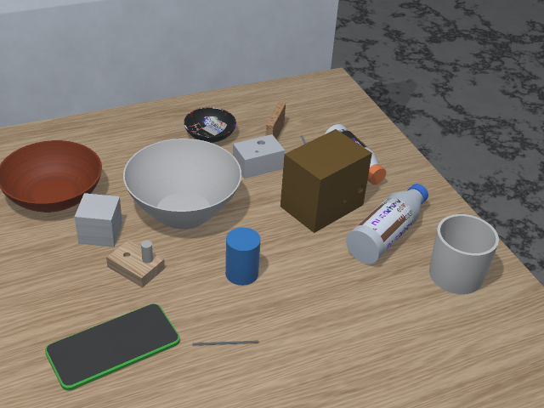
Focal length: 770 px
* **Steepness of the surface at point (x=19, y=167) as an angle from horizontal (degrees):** 56
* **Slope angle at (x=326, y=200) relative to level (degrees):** 90
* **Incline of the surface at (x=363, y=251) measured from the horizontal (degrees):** 90
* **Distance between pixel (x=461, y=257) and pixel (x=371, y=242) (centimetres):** 12.1
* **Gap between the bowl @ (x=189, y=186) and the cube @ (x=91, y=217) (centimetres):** 1.5
